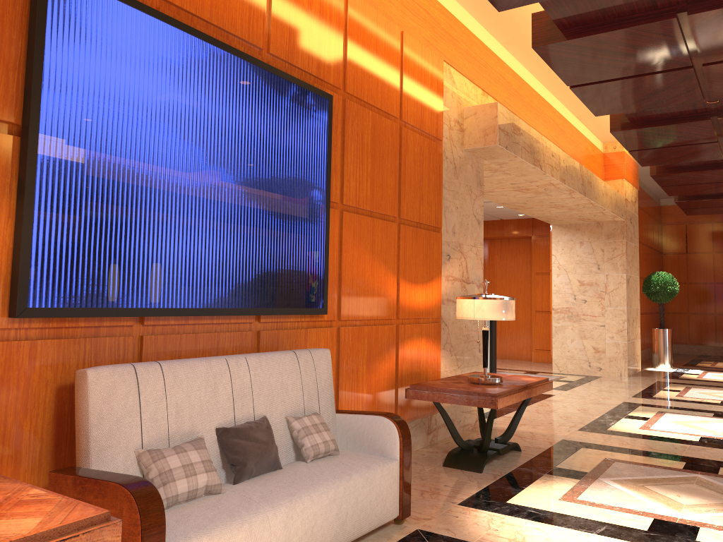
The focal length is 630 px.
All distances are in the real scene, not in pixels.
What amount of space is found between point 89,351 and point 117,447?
465 mm

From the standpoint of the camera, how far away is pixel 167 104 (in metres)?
3.02

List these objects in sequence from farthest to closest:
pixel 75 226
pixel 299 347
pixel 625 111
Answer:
pixel 625 111
pixel 299 347
pixel 75 226

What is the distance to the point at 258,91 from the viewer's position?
3567mm

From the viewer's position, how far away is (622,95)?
6132mm

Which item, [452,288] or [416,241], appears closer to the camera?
[416,241]

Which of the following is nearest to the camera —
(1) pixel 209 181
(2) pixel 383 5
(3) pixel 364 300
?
(1) pixel 209 181

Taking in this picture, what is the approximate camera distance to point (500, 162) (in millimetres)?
6731

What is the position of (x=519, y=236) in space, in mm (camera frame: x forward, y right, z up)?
(13566, 3422, 200)

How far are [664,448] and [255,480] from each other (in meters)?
4.11

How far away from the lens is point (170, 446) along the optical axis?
2.65 meters

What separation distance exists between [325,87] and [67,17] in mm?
1914

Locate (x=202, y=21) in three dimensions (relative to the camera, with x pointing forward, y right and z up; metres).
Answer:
(3.33, -0.84, 1.19)

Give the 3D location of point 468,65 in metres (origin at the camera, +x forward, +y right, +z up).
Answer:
(6.30, 1.08, 1.82)

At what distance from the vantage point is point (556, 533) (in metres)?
3.35

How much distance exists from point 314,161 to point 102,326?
1.73 meters

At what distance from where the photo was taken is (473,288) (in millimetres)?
6277

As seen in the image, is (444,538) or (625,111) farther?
(625,111)

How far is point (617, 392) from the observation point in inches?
349

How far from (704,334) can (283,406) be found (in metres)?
16.1

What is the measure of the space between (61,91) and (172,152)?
59cm

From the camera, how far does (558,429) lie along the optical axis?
6169 mm

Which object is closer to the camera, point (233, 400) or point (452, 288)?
point (233, 400)
